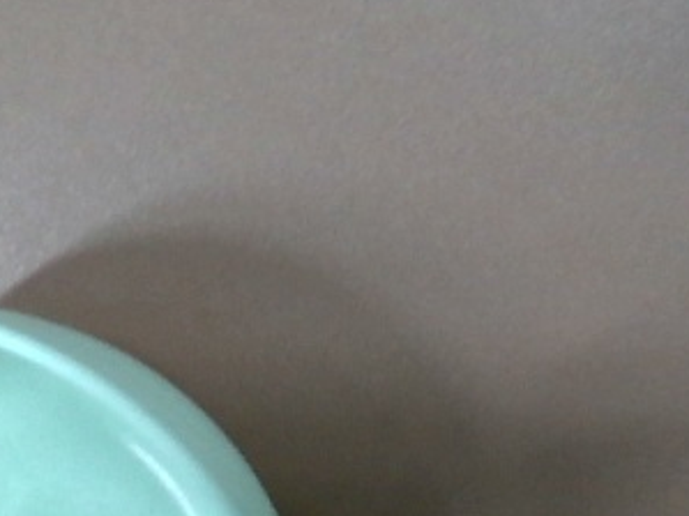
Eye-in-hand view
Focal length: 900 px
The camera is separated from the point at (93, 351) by 0.170 metres.
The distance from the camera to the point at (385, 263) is 0.177 metres.
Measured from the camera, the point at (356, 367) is 0.180 metres away.
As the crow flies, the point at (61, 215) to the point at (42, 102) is 0.023 metres.
